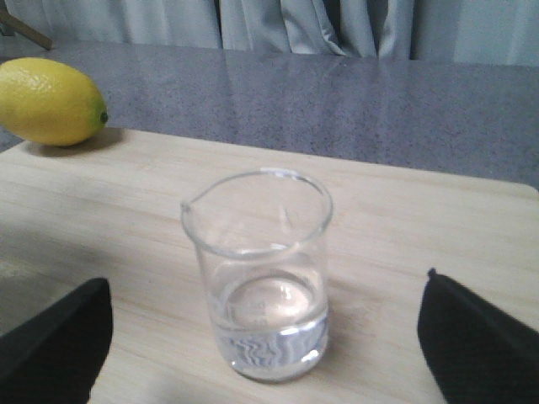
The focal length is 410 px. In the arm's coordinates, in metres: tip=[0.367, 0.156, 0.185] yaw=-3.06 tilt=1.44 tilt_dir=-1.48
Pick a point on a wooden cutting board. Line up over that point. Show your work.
Wooden cutting board: at (90, 209)
Spot straight below the gripper: (286, 401)
Offset right in the picture: about -0.109 m
Offset up in the picture: about 0.124 m
Picture right, in the arm's axes = (cos(yaw), sin(yaw)) = (cos(-3.06), sin(-3.06)) = (-0.997, -0.082)
Picture up, in the arm's axes = (-sin(yaw), cos(yaw)) = (0.082, -0.997)
Move = offset right * picture right + offset up * picture up = -0.109 * (-0.997, -0.082) + 0.124 * (0.082, -0.997) = (0.119, -0.115) m
Target = tip + move = (0.367, 0.156) + (0.119, -0.115) = (0.486, 0.041) m
Distance to move = sqrt(0.119^2 + (-0.115)^2) = 0.165 m
Lined up already (within 0.02 m)? 0.165 >= 0.02, so no
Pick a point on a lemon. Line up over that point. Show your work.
Lemon: at (53, 105)
Spot straight below the gripper: (286, 401)
Offset right in the picture: about -0.149 m
Offset up in the picture: about 0.199 m
Picture right, in the arm's axes = (cos(yaw), sin(yaw)) = (cos(-3.06), sin(-3.06)) = (-0.997, -0.082)
Picture up, in the arm's axes = (-sin(yaw), cos(yaw)) = (0.082, -0.997)
Move = offset right * picture right + offset up * picture up = -0.149 * (-0.997, -0.082) + 0.199 * (0.082, -0.997) = (0.165, -0.186) m
Target = tip + move = (0.367, 0.156) + (0.165, -0.186) = (0.532, -0.030) m
Distance to move = sqrt(0.165^2 + (-0.186)^2) = 0.249 m
Lined up already (within 0.02 m)? 0.249 >= 0.02, so no
